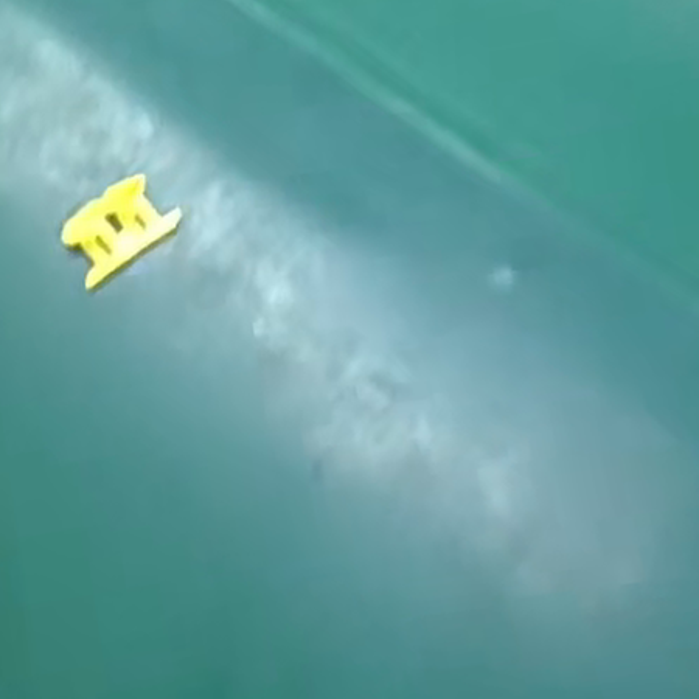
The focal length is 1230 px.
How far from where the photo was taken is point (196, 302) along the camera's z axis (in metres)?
0.49

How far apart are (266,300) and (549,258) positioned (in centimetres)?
11.0

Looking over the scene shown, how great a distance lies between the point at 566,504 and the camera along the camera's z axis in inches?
18.73

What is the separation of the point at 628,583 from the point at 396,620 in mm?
85

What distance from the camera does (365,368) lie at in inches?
18.69

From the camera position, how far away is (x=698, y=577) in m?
0.47

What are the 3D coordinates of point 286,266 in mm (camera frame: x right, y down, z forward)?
(-25, -33, 485)

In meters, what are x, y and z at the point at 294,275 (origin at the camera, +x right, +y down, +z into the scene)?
(-0.022, -0.029, 0.484)

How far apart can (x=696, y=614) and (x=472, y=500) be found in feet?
0.28

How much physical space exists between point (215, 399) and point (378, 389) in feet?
0.21

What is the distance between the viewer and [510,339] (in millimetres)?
479

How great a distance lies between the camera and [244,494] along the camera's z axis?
0.47m

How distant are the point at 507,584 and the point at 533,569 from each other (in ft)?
0.04

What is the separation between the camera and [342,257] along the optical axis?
0.48m

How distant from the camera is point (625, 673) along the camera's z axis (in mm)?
465

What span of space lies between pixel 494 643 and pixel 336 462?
0.09 meters

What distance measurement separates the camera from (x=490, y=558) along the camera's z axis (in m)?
0.47

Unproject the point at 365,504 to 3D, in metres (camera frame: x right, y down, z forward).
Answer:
(0.005, 0.058, 0.474)
